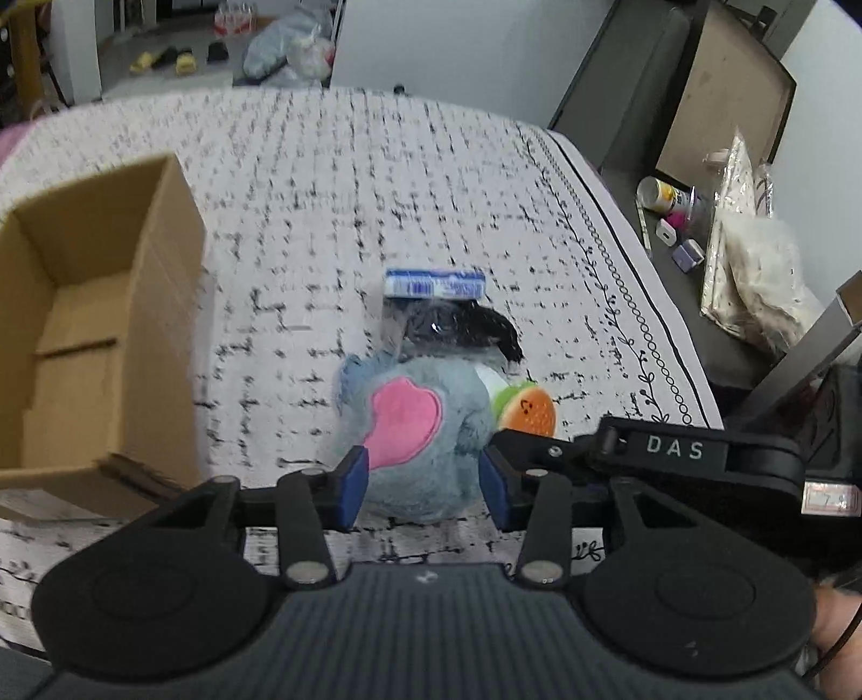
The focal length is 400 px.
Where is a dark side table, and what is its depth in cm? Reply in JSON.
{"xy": [636, 135], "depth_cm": 56.5}
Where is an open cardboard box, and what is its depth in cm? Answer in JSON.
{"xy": [167, 259], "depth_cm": 17.7}
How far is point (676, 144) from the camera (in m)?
0.534
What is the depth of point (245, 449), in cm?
21.5
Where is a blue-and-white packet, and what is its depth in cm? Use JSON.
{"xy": [434, 283], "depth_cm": 27.7}
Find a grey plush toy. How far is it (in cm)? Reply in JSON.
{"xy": [415, 388], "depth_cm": 19.2}
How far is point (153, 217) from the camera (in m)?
0.159
